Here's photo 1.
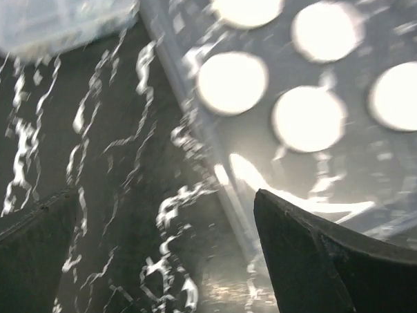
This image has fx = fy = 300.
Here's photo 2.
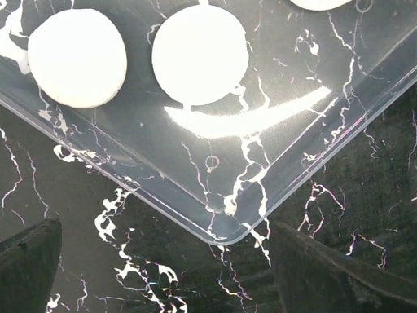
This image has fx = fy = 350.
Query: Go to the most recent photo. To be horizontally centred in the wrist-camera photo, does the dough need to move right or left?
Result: Right.
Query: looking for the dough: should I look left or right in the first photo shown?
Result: Right.
